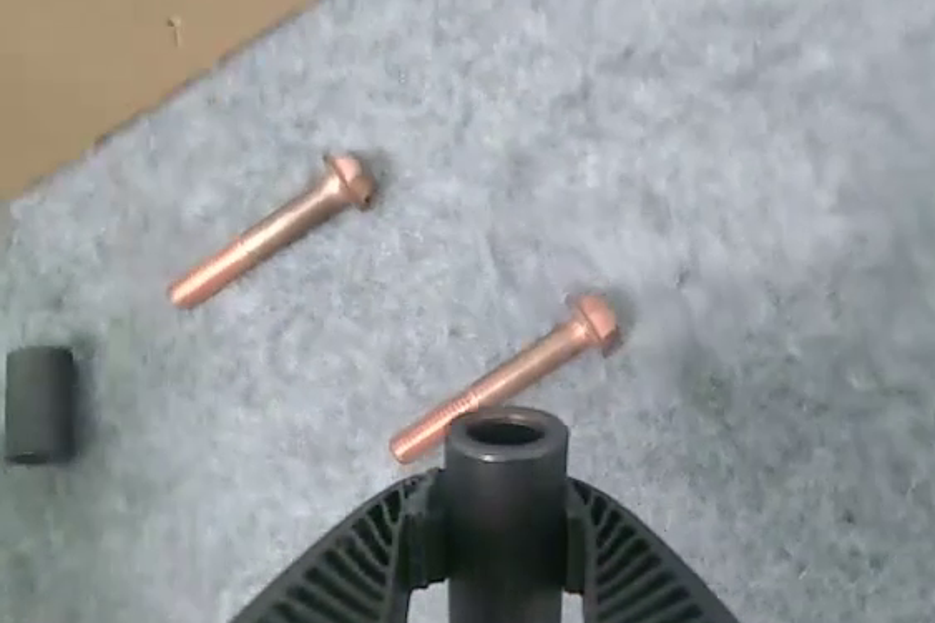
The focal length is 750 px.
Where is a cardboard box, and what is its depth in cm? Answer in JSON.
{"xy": [97, 47], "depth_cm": 23.5}
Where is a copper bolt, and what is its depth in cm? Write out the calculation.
Position in the image: (349, 185)
Endpoints: (208, 298), (363, 167)
Apparent span = sqrt((363 - 208)^2 + (298 - 167)^2) = 203 px
Actual span: about 6.8 cm
Distance = focal length * actual span / apparent span = 750 * 6.8 / 203 = 25.1 cm
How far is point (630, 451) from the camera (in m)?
0.22
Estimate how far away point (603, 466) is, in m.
0.22
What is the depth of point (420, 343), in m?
0.23
